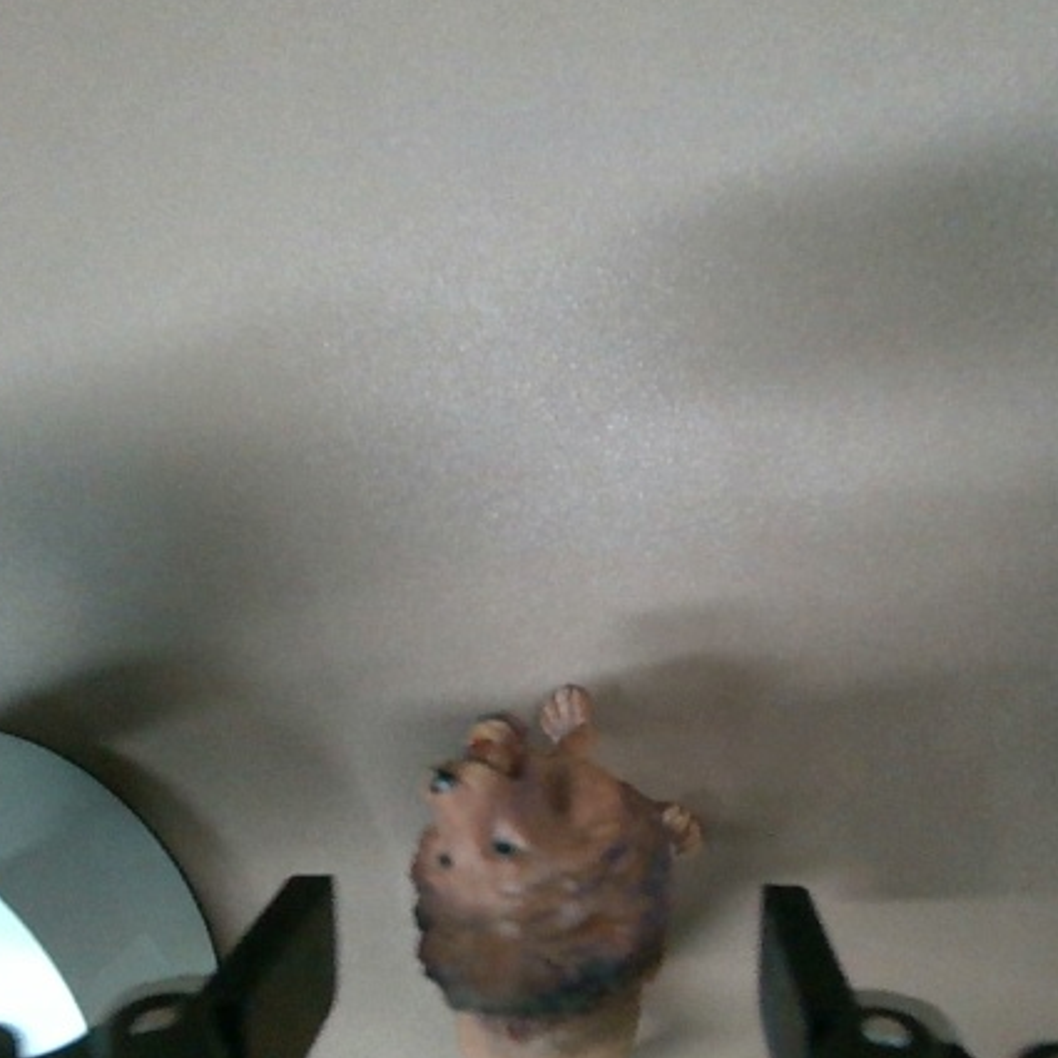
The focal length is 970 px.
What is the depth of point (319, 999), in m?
0.149
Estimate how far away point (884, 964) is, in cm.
17.9
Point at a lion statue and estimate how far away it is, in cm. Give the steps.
Position in the image: (536, 887)
Edges: (414, 904), (656, 972)
Span in the image = sqrt((656 - 414)^2 + (972 - 904)^2) = 251 px
True span ≈ 3.1 cm
Distance from the camera = focal length * true span / span in the image = 970 * 3.1 / 251 = 12.0 cm
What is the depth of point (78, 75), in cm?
17.6
